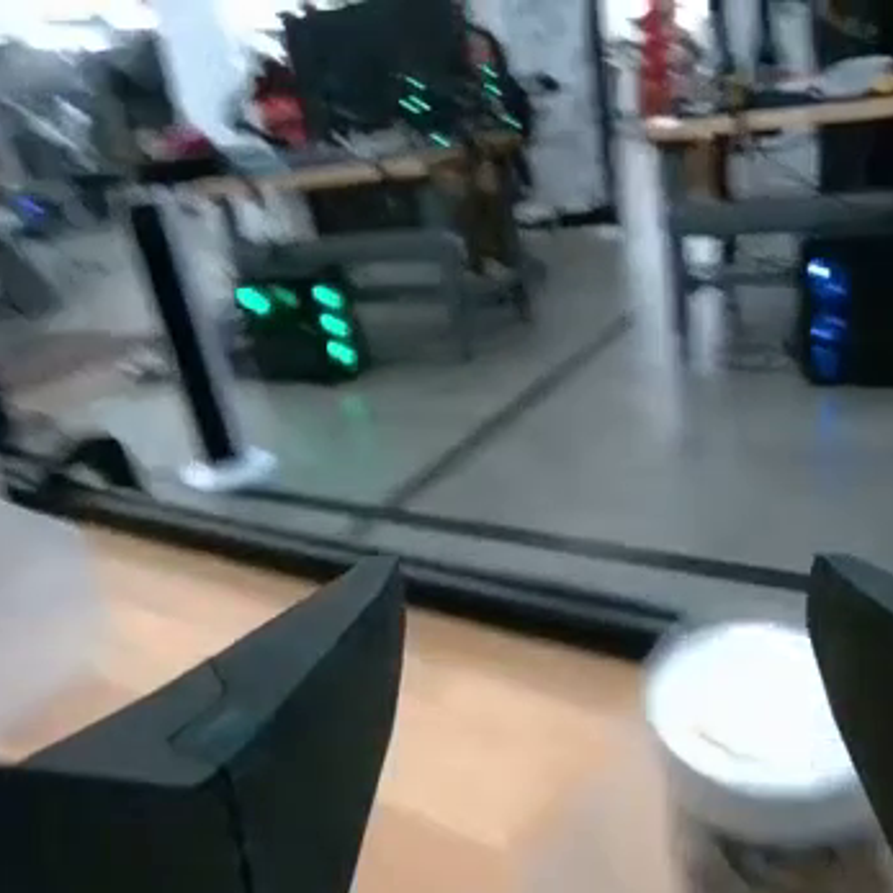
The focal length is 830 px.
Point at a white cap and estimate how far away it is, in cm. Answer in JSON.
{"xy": [760, 768], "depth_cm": 15.5}
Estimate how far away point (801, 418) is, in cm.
280.3
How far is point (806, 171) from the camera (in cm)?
332.7
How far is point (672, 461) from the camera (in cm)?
265.4
